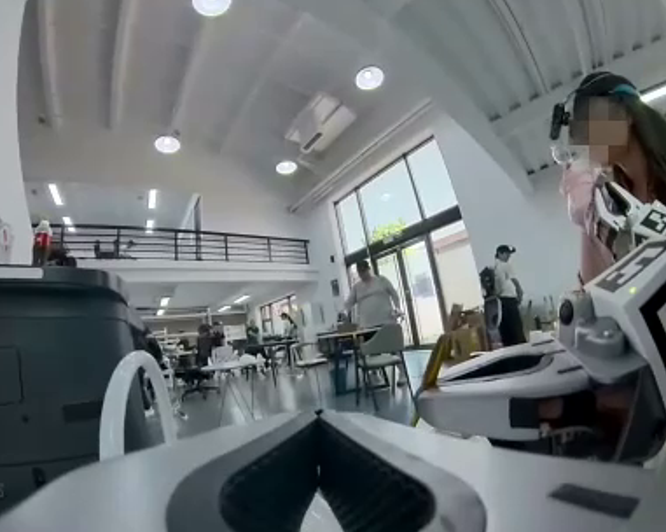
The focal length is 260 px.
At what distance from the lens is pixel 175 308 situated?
18.832ft

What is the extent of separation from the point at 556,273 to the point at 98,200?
864.6 centimetres

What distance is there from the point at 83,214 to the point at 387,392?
6.848m

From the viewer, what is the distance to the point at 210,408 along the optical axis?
286.9 cm

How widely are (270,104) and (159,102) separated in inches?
87.85

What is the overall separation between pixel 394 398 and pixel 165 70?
6212 millimetres

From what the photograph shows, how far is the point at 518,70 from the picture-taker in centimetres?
176.1

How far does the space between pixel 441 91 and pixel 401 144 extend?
3693mm

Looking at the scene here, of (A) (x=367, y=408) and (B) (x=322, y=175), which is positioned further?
(B) (x=322, y=175)

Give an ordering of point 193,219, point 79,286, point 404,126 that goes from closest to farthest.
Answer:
point 79,286, point 404,126, point 193,219

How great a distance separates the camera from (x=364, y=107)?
17.023 ft

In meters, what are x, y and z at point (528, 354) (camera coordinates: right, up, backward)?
(0.141, -0.061, -0.161)

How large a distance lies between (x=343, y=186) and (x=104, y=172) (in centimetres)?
554.5

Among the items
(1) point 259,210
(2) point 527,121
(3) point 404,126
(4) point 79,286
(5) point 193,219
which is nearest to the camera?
(4) point 79,286

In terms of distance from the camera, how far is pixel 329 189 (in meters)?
6.759

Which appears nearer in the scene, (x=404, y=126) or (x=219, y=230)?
(x=404, y=126)

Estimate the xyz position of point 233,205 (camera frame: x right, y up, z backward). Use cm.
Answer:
(-245.8, 152.8, -625.4)

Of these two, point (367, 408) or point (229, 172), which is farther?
point (229, 172)

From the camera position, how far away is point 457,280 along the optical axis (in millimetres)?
4840

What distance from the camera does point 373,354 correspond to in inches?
93.61

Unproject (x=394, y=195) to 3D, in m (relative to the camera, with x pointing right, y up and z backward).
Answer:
(1.381, 1.600, -5.857)

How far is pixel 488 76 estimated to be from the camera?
1848 millimetres

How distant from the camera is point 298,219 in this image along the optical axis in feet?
23.963
